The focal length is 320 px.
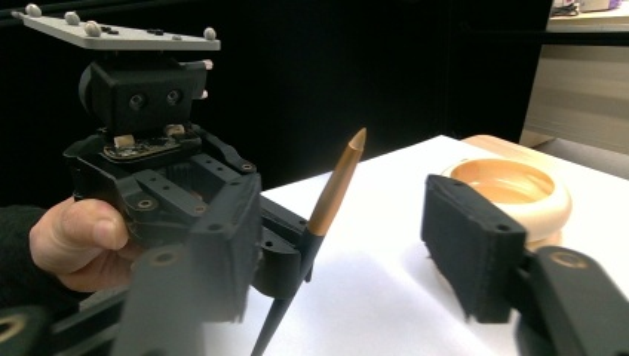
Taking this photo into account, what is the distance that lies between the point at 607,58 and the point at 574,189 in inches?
46.42

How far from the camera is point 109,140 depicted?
0.161 meters

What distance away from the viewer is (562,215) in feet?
0.775

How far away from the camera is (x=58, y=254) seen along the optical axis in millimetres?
175

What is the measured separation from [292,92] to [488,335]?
747 mm

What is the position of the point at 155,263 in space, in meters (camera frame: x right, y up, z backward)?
(-0.033, -0.018, -0.066)

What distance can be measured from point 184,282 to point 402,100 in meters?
1.037

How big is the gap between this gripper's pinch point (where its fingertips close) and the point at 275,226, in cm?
3.4

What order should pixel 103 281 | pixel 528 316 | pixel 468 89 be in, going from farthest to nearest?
pixel 468 89 > pixel 103 281 > pixel 528 316

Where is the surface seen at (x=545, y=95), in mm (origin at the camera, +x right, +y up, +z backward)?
(1026, 362, -1421)

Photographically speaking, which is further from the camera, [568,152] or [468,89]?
[568,152]

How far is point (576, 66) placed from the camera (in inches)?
50.45

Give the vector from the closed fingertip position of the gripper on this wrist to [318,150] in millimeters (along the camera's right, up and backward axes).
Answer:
(3, 86, -853)

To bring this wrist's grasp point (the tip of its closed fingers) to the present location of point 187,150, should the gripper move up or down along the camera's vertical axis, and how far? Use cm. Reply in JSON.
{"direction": "up", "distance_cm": 2.1}

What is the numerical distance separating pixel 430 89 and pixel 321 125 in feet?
1.306

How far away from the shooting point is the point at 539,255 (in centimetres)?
6.4

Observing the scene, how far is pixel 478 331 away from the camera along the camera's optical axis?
25.8cm

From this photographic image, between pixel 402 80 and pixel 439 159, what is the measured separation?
1.770 ft

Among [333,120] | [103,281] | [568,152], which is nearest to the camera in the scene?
[103,281]

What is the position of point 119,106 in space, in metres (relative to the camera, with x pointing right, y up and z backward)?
(-0.088, 0.032, -0.145)

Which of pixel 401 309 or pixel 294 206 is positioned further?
pixel 294 206

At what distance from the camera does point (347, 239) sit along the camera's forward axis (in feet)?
1.255

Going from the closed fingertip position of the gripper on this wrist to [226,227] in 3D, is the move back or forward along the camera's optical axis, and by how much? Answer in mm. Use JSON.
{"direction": "back", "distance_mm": 44}

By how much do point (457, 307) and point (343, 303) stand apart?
10.0 centimetres

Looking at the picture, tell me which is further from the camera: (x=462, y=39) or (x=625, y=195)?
(x=462, y=39)

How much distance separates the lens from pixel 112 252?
0.204 meters

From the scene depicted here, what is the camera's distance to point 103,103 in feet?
0.479
